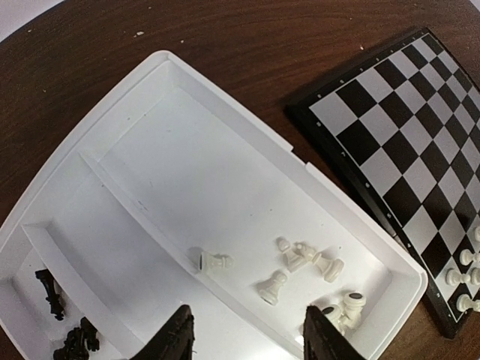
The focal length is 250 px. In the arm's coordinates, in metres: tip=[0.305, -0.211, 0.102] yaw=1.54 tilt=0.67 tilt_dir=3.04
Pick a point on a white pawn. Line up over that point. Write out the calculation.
White pawn: pixel (268, 292)
Spot straight below the gripper: (242, 287)
Error right in the image ≈ 0.018 m
Error up in the image ≈ -0.002 m
Image right, in the arm's axes = (cos(yaw), sin(yaw)) = (cos(1.54), sin(1.54)) = (0.031, 1.000)
Image up, in the arm's axes = (-sin(yaw), cos(yaw)) = (-1.000, 0.031)
Move = error right * image right + error up * image up = 0.018 * (0.031, 1.000) + (-0.002) * (-1.000, 0.031) = (0.003, 0.018) m
New position = tip + move = (0.305, -0.211) + (0.003, 0.018) = (0.308, -0.193) m
Length of the move = sqrt(0.003^2 + 0.018^2) = 0.018 m
Lined up before the move (within 0.02 m)? 0.018 < 0.02, so yes
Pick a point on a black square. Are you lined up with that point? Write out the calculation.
Black square: pixel (354, 94)
Spot straight below the gripper: (242, 287)
Error right in the image ≈ 0.100 m
Error up in the image ≈ 0.162 m
Image right, in the arm's axes = (cos(yaw), sin(yaw)) = (cos(1.54), sin(1.54)) = (0.031, 1.000)
Image up, in the arm's axes = (-sin(yaw), cos(yaw)) = (-1.000, 0.031)
Move = error right * image right + error up * image up = 0.100 * (0.031, 1.000) + 0.162 * (-1.000, 0.031) = (-0.159, 0.105) m
New position = tip + move = (0.305, -0.211) + (-0.159, 0.105) = (0.146, -0.106) m
Length of the move = sqrt((-0.159)^2 + 0.105^2) = 0.191 m
Lined up (within 0.02 m)? 0.191 >= 0.02, so no
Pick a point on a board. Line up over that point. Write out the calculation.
Board: pixel (392, 121)
Spot straight below the gripper: (242, 287)
Error right in the image ≈ 0.138 m
Error up in the image ≈ 0.137 m
Image right, in the arm's axes = (cos(yaw), sin(yaw)) = (cos(1.54), sin(1.54)) = (0.031, 1.000)
Image up, in the arm's axes = (-sin(yaw), cos(yaw)) = (-1.000, 0.031)
Move = error right * image right + error up * image up = 0.138 * (0.031, 1.000) + 0.137 * (-1.000, 0.031) = (-0.133, 0.142) m
New position = tip + move = (0.305, -0.211) + (-0.133, 0.142) = (0.172, -0.069) m
Length of the move = sqrt((-0.133)^2 + 0.142^2) = 0.195 m
Lined up before the move (within 0.02 m)? 0.195 >= 0.02, so no
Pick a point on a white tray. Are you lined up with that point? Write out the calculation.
White tray: pixel (170, 172)
Spot straight below the gripper: (242, 287)
Error right in the image ≈ -0.058 m
Error up in the image ≈ 0.086 m
Image right, in the arm's axes = (cos(yaw), sin(yaw)) = (cos(1.54), sin(1.54)) = (0.031, 1.000)
Image up, in the arm's axes = (-sin(yaw), cos(yaw)) = (-1.000, 0.031)
Move = error right * image right + error up * image up = -0.058 * (0.031, 1.000) + 0.086 * (-1.000, 0.031) = (-0.088, -0.055) m
New position = tip + move = (0.305, -0.211) + (-0.088, -0.055) = (0.217, -0.266) m
Length of the move = sqrt((-0.088)^2 + (-0.055)^2) = 0.104 m
Lined up (within 0.02 m)? 0.104 >= 0.02, so no
